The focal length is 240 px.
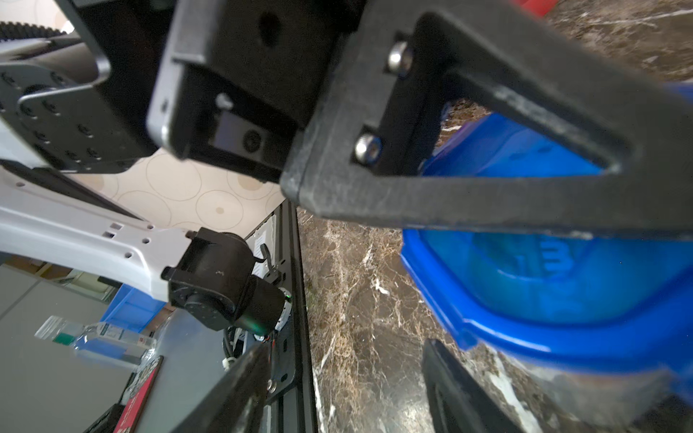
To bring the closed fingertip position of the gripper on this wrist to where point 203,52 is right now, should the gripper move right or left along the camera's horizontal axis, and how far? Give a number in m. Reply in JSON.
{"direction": "left", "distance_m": 0.030}

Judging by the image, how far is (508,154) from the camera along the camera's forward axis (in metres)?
0.084

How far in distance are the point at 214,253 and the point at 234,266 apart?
0.025 m

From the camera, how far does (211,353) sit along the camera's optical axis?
16.43 inches

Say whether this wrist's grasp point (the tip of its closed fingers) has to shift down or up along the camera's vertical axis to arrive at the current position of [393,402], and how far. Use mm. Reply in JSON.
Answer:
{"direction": "down", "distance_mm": 93}

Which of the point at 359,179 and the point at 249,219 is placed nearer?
the point at 359,179

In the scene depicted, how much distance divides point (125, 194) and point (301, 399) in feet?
1.807

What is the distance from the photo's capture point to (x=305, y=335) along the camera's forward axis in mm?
302

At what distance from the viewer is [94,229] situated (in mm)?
234

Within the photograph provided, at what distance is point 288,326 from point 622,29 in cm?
49.8

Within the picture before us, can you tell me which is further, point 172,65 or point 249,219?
point 249,219

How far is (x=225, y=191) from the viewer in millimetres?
570

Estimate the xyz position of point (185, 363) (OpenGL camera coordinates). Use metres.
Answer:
(-0.303, -0.261, -0.457)

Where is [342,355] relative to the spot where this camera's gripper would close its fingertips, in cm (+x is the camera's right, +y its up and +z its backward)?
(-0.4, -8.8, -15.9)

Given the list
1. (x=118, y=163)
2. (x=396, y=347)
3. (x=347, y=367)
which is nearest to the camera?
(x=118, y=163)

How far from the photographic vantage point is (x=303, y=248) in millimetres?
427

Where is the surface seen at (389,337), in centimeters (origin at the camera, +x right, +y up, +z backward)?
(4.3, -11.0, -23.2)

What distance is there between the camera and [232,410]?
0.219ft

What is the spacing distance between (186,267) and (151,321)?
0.566 meters

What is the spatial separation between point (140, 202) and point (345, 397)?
1.898 ft

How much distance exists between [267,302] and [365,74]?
0.309m

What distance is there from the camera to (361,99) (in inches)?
2.36

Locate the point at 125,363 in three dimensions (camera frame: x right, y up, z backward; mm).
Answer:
(-530, -335, -583)

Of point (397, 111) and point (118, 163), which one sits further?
point (118, 163)

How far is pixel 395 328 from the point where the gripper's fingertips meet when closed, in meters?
0.155

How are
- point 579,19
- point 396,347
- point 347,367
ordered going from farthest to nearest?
point 579,19
point 347,367
point 396,347

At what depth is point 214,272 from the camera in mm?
262
